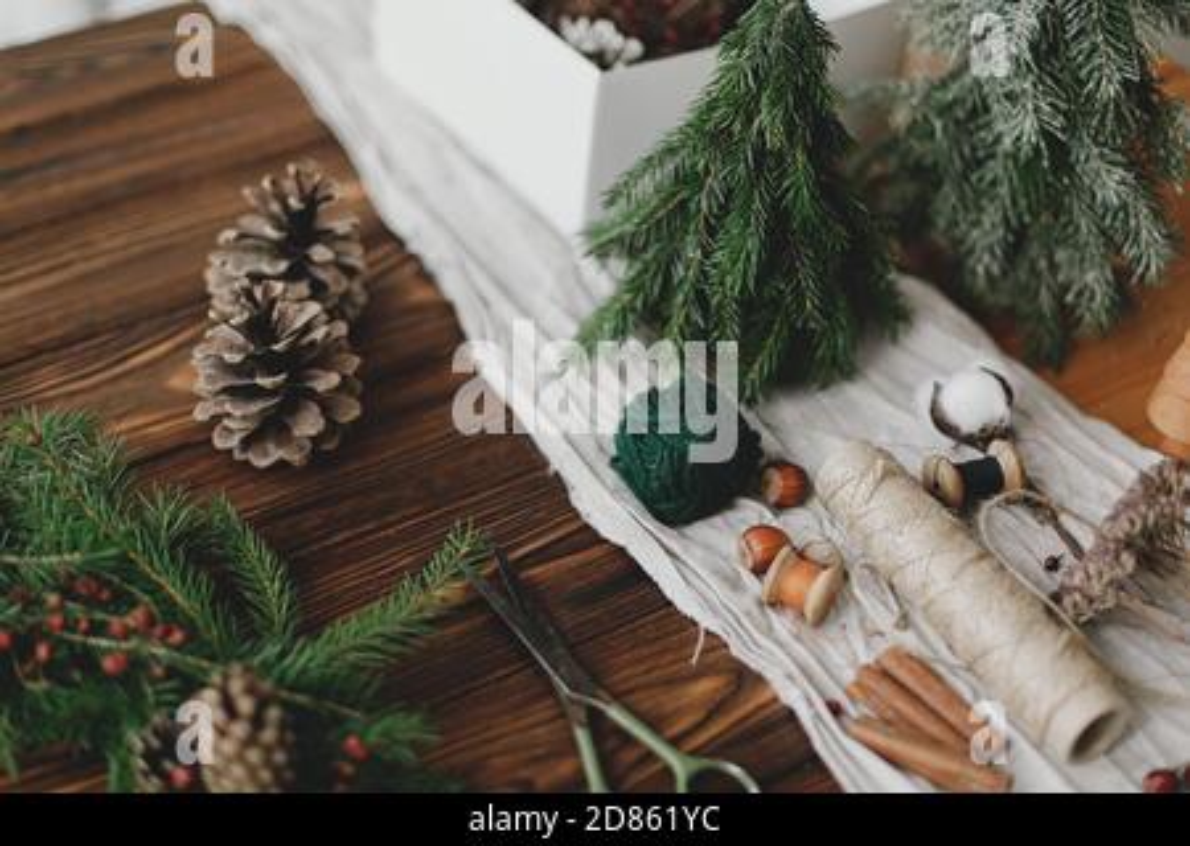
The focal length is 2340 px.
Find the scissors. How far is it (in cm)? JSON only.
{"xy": [585, 686], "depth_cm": 88.2}
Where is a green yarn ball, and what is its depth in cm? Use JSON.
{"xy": [673, 463], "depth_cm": 94.1}
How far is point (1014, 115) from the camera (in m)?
0.983
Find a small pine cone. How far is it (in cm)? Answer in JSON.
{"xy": [276, 379], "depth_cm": 94.5}
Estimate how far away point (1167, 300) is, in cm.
104.7
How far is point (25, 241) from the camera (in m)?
1.049
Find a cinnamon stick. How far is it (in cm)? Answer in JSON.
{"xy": [929, 760], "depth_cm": 86.1}
